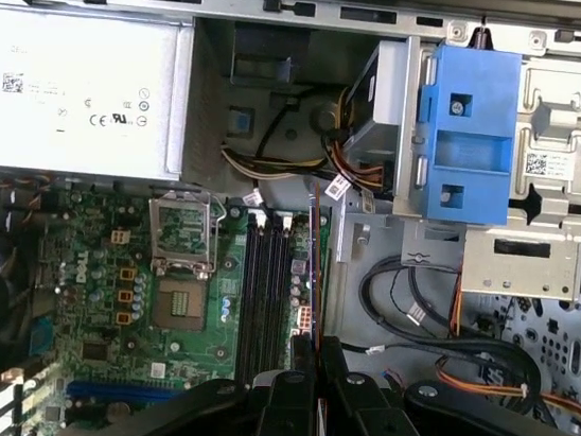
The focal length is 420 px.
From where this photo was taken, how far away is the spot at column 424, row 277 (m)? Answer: 0.363 metres.
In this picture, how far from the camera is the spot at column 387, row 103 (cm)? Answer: 20.6 centimetres.
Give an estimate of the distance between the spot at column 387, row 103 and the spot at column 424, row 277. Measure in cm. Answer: 20.3 centimetres.
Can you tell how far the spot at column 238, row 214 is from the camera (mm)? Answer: 346 millimetres.
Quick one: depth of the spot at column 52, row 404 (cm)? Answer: 34.6 centimetres.
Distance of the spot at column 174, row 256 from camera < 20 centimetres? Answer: No.
